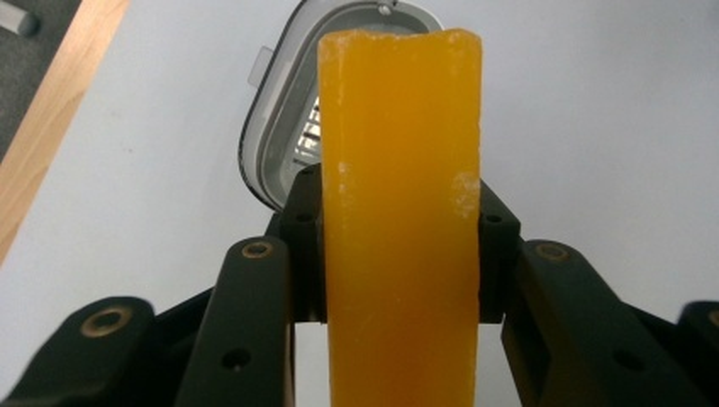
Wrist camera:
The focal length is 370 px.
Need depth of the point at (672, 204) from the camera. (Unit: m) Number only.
0.207

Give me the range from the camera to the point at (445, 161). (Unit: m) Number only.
0.075

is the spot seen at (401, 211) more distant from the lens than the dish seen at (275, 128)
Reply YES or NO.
NO

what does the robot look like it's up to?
It seems to be moving a bar to or from a clear-rimmed grey container, though one frame can't confirm which.

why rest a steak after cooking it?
so it keeps more of its juices

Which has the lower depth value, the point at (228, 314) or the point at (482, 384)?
point at (228, 314)

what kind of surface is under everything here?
white tabletop with a wood edge

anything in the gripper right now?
Yes, it's holding a long orange-yellow bar that looks waxy or soap-like.

